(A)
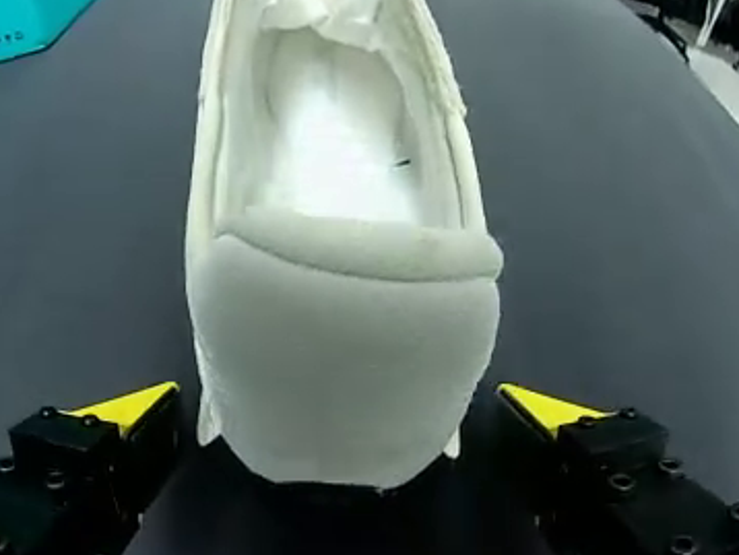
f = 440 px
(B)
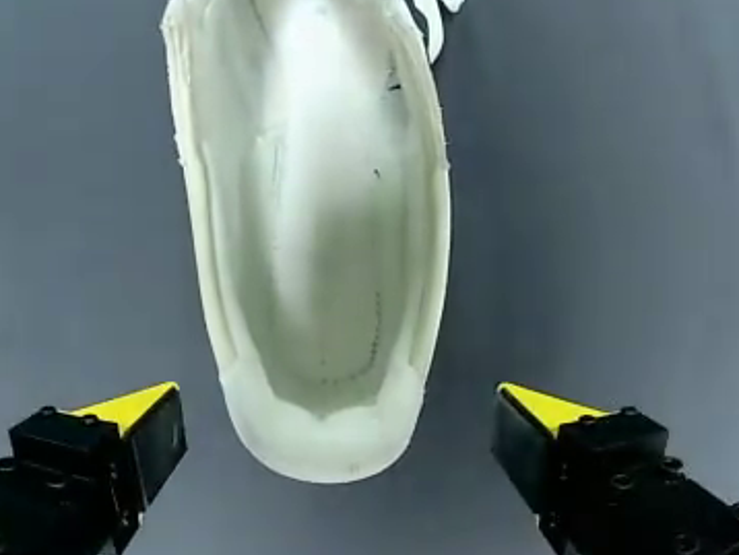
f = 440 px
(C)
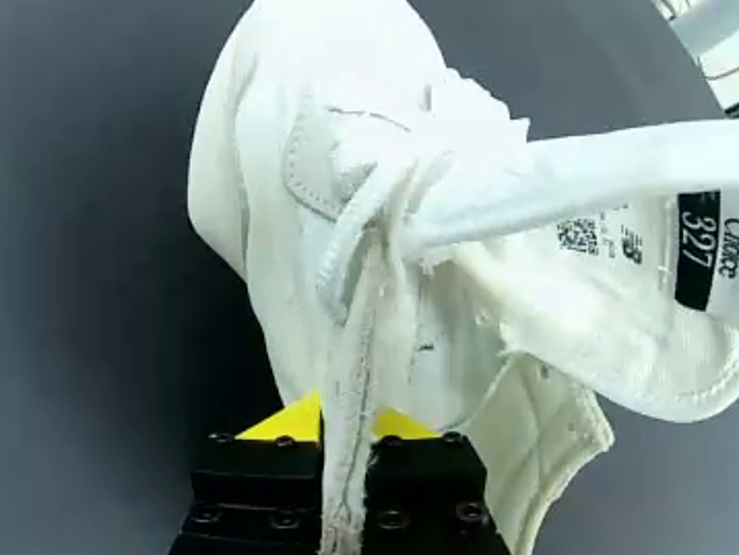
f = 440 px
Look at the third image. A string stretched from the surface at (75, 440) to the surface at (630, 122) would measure 405 mm.
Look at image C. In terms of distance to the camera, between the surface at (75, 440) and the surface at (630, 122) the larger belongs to the surface at (630, 122).
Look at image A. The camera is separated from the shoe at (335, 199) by 179 mm.
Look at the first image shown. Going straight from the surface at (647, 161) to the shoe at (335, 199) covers 228 mm.
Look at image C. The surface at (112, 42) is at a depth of 192 mm.
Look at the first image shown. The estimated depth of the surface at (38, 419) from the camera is 65 mm.
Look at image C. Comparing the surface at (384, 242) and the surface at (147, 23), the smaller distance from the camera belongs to the surface at (384, 242).
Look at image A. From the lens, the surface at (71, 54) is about 273 mm away.
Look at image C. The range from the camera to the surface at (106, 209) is 187 mm.
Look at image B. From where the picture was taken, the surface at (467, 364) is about 211 mm away.
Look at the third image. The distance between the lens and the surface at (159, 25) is 198 mm.
